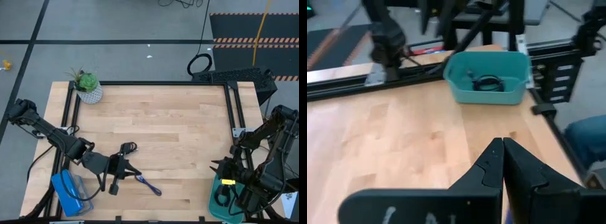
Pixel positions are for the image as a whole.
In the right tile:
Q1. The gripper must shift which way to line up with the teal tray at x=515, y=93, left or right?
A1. right

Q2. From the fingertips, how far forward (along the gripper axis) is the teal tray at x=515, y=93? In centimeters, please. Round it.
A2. 36 centimeters

